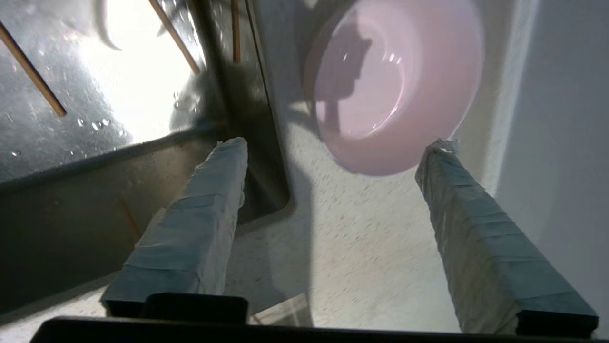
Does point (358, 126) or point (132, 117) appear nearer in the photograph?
point (358, 126)

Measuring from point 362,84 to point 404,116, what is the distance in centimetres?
4.1

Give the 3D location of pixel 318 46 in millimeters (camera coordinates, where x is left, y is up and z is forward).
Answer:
(-7, 76, 185)

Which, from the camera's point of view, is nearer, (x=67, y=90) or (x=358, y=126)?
(x=358, y=126)

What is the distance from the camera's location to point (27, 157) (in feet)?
1.124

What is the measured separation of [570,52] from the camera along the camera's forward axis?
20.7 cm

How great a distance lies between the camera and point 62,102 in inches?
13.18

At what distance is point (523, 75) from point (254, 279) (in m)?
0.274

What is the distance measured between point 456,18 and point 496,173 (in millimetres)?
155

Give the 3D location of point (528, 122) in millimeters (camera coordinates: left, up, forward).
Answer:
(-176, 40, 240)

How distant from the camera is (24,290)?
23.5cm

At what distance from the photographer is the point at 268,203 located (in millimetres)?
265

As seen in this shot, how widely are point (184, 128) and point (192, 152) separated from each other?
38 millimetres

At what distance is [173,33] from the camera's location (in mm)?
344

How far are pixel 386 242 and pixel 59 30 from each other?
0.398 meters

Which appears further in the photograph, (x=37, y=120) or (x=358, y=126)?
(x=37, y=120)

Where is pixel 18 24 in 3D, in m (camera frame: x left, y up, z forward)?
(0.281, 0.145, 0.298)

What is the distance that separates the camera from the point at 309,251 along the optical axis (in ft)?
0.923

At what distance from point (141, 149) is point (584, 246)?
1.525ft

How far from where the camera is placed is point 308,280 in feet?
0.976

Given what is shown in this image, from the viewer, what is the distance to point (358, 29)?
205 millimetres
